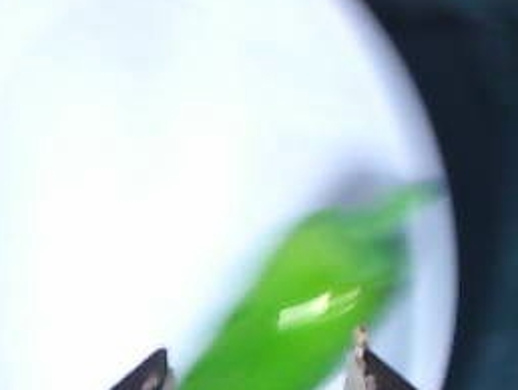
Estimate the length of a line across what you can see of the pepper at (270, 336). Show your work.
True span ~ 2.7 cm
Opposite edges: (235, 307), (323, 380)
Span in pixels = sqrt((323 - 235)**2 + (380 - 307)**2) = 114 px
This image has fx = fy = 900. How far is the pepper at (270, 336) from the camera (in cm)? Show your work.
Depth = focal length * true span / span in pixels = 900 * 2.7 / 114 = 21.3 cm
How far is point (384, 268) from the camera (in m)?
0.195
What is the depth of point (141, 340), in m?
0.261
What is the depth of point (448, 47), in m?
0.214
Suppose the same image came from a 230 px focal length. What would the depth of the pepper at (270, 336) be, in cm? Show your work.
Depth = focal length * true span / span in pixels = 230 * 2.7 / 114 = 5.4 cm
